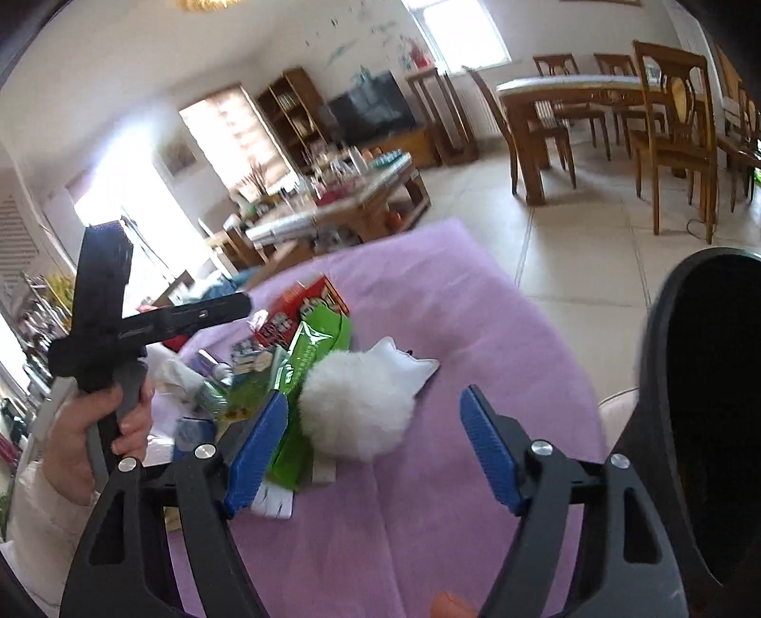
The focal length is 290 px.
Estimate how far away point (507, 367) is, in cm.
18.1
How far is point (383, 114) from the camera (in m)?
2.97
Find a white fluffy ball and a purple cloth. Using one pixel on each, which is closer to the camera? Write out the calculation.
White fluffy ball: at (355, 406), depth ≈ 17.0 cm
Purple cloth: at (410, 526), depth ≈ 13.3 cm
Compare the depths: 13.3 < 17.0
Closer to the camera: purple cloth
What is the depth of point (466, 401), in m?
0.10
